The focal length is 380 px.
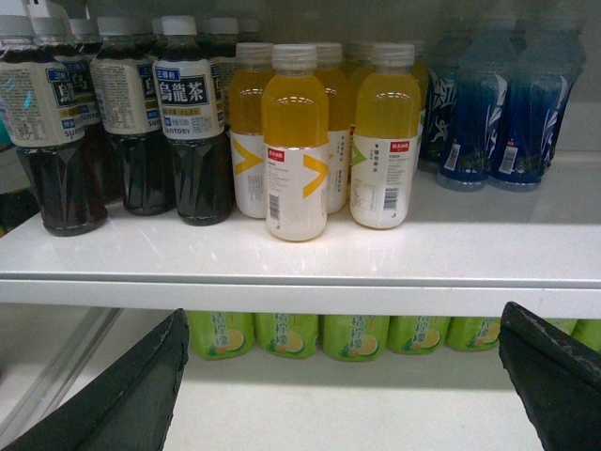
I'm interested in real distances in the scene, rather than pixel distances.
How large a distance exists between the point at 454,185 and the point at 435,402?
30.5 cm

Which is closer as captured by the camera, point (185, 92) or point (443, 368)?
point (185, 92)

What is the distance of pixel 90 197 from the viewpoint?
1.328 ft

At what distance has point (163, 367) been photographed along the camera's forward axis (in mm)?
85

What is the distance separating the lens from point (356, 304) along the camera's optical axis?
34.4 cm

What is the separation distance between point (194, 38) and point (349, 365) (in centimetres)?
48.0

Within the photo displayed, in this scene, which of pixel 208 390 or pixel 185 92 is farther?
pixel 208 390

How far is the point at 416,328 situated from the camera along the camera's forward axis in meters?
0.56

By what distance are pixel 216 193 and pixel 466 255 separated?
0.27 meters

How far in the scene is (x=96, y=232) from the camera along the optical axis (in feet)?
1.36

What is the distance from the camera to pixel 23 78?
328 mm

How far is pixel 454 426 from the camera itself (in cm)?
49.5

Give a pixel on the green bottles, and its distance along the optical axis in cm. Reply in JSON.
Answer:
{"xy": [352, 333], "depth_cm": 55.0}

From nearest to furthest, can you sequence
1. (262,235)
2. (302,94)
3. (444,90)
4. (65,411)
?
1. (65,411)
2. (302,94)
3. (262,235)
4. (444,90)

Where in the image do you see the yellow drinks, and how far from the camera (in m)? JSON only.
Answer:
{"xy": [296, 141], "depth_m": 0.338}

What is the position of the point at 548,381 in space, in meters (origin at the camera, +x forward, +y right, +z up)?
(0.080, 0.052, -0.032)

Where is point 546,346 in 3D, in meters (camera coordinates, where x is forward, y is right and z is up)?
(0.082, 0.052, -0.024)

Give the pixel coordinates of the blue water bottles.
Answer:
(507, 113)

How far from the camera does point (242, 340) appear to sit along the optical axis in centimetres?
57.6

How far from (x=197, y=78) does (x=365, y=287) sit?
251 mm
